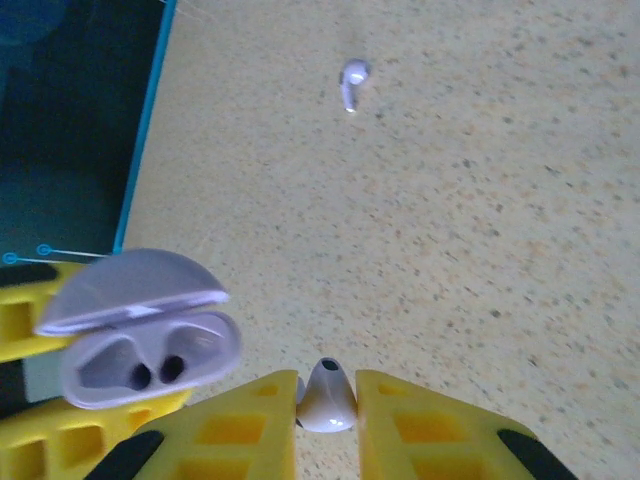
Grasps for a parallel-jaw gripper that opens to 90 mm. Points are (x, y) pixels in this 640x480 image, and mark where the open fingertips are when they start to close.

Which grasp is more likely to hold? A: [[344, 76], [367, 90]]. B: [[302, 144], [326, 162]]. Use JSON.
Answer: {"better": "A", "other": "misses"}

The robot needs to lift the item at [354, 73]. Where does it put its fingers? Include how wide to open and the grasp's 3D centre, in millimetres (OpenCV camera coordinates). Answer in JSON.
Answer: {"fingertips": [[340, 80], [370, 92]], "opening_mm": 34, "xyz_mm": [22, -105, 259]}

